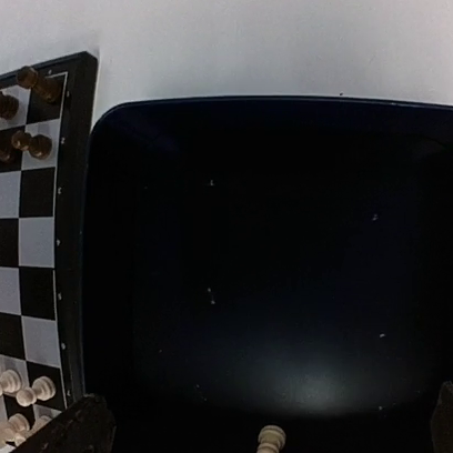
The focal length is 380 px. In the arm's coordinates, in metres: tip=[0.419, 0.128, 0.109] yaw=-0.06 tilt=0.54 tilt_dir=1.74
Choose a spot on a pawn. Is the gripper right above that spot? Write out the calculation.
Pawn: pixel (43, 385)
Going straight down, the gripper lands at: (298, 333)
Error right in the image ≈ -0.160 m
Error up in the image ≈ -0.042 m
Image right, in the arm's axes = (cos(yaw), sin(yaw)) = (cos(-0.06), sin(-0.06)) = (0.998, -0.060)
Image up, in the arm's axes = (-sin(yaw), cos(yaw)) = (0.060, 0.998)
Move = error right × image right + error up × image up = -0.160 × (0.998, -0.060) + (-0.042) × (0.060, 0.998) = (-0.162, -0.032) m
Target = tip + move = (0.419, 0.128) + (-0.162, -0.032) = (0.257, 0.096) m
Length of the move = √((-0.162)² + (-0.032)²) = 0.165 m
Lined up (within 0.02 m)? 0.165 ≥ 0.02, so no
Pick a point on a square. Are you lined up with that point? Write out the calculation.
Square: pixel (36, 232)
Going straight down, the gripper lands at: (298, 333)
Error right in the image ≈ -0.163 m
Error up in the image ≈ 0.057 m
Image right, in the arm's axes = (cos(yaw), sin(yaw)) = (cos(-0.06), sin(-0.06)) = (0.998, -0.060)
Image up, in the arm's axes = (-sin(yaw), cos(yaw)) = (0.060, 0.998)
Move = error right × image right + error up × image up = -0.163 × (0.998, -0.060) + 0.057 × (0.060, 0.998) = (-0.159, 0.067) m
Target = tip + move = (0.419, 0.128) + (-0.159, 0.067) = (0.260, 0.195) m
Length of the move = √((-0.159)² + 0.067²) = 0.173 m
Lined up (within 0.02 m)? 0.173 ≥ 0.02, so no
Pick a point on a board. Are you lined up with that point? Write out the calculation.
Board: pixel (4, 221)
Going straight down, the gripper lands at: (298, 333)
Error right in the image ≈ -0.194 m
Error up in the image ≈ 0.064 m
Image right, in the arm's axes = (cos(yaw), sin(yaw)) = (cos(-0.06), sin(-0.06)) = (0.998, -0.060)
Image up, in the arm's axes = (-sin(yaw), cos(yaw)) = (0.060, 0.998)
Move = error right × image right + error up × image up = -0.194 × (0.998, -0.060) + 0.064 × (0.060, 0.998) = (-0.190, 0.076) m
Target = tip + move = (0.419, 0.128) + (-0.190, 0.076) = (0.229, 0.204) m
Length of the move = √((-0.190)² + 0.076²) = 0.205 m
Lined up (within 0.02 m)? 0.205 ≥ 0.02, so no
